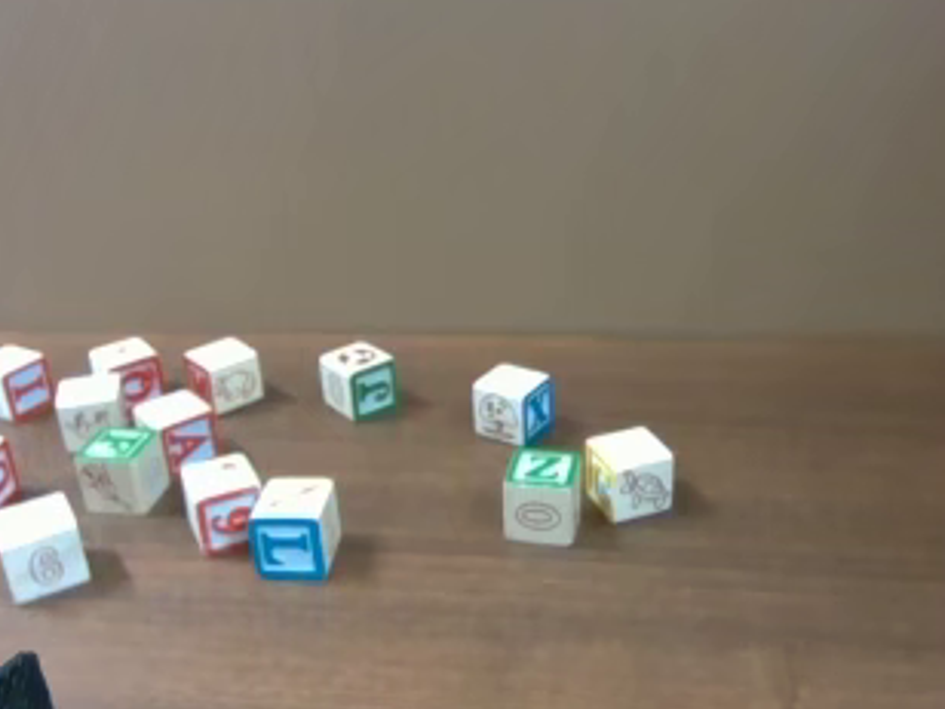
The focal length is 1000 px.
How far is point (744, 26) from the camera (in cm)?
55.4
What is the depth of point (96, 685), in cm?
36.1
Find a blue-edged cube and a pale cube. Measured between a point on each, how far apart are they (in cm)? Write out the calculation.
Blue-edged cube: at (293, 517), depth ≈ 40.9 cm
Pale cube: at (35, 529), depth ≈ 40.2 cm
Difference in the image plane ≈ 10.3 cm
Depth difference = 40.9 - 40.2 = 0.7 cm
Distance = sqrt(difference in the image plane^2 + depth difference^2) = sqrt(10.3^2 + 0.7^2) = 10.3 cm
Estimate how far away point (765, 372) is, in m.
0.59
